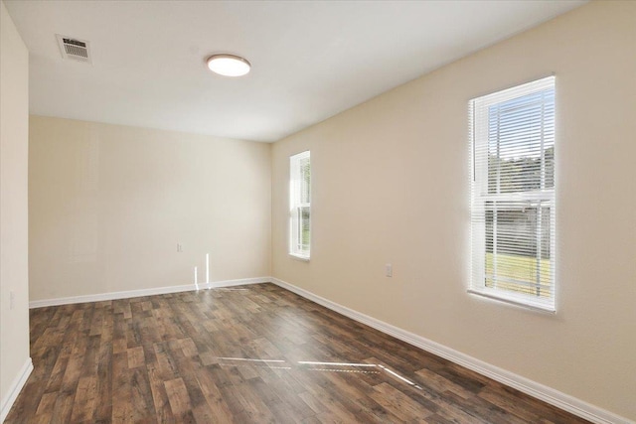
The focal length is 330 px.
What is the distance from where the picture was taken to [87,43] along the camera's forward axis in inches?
97.3

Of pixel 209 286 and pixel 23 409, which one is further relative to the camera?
pixel 209 286

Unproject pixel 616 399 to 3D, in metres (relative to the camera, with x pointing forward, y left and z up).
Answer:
(1.87, -1.69, -1.06)

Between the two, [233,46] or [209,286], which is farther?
[209,286]

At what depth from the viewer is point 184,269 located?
5277 mm

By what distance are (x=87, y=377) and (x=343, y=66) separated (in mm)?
3205

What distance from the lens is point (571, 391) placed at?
2.04 meters

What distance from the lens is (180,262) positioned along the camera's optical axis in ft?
17.2

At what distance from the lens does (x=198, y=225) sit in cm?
540

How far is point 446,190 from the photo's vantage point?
2816mm

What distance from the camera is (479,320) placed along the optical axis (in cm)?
255

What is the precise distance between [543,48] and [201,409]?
3244mm

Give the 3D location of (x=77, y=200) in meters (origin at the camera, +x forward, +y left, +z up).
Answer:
(4.55, 3.32, 0.16)

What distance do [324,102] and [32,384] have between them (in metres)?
3.57

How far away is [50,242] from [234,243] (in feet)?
8.17

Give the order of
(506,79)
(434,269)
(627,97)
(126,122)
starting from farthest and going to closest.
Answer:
(126,122)
(434,269)
(506,79)
(627,97)

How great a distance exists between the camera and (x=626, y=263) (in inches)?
72.6

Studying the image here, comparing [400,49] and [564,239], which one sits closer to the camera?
[564,239]

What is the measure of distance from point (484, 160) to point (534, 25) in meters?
0.94

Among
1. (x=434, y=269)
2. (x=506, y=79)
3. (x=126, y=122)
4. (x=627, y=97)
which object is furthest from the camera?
(x=126, y=122)

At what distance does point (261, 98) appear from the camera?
367 cm

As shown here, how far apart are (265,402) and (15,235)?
2042 mm

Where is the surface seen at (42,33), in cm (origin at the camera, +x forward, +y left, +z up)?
(233, 195, 126)
